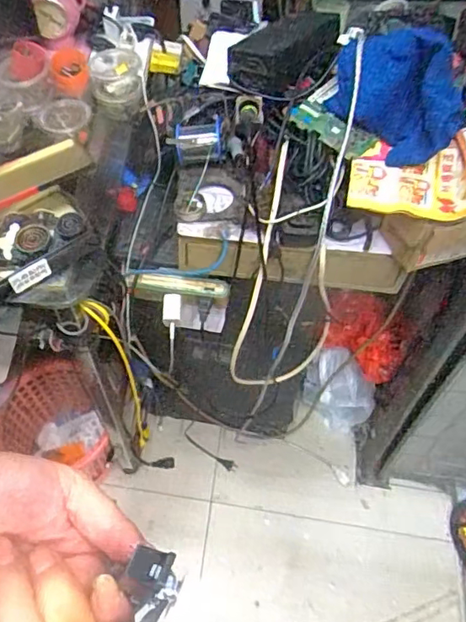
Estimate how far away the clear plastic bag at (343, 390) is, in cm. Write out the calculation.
Opposite edges: (311, 363), (368, 418)
True span: about 18.9 cm
Apparent span = sqrt((368 - 311)^2 + (418 - 363)^2) = 79 px
Focal length: about 540 px
Depth = focal length * true span / apparent span = 540 * 18.9 / 79 = 129.2 cm
